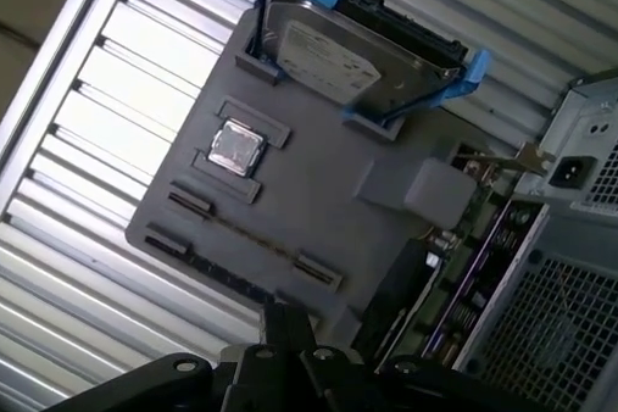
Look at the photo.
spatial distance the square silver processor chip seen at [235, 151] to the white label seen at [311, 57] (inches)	3.9
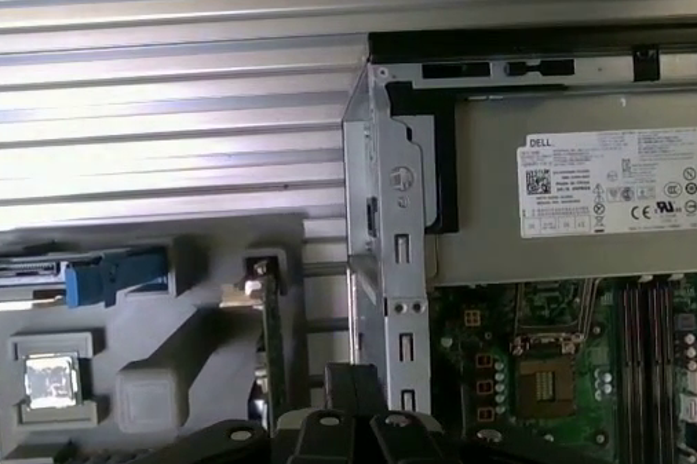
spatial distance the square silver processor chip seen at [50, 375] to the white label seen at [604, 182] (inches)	13.7
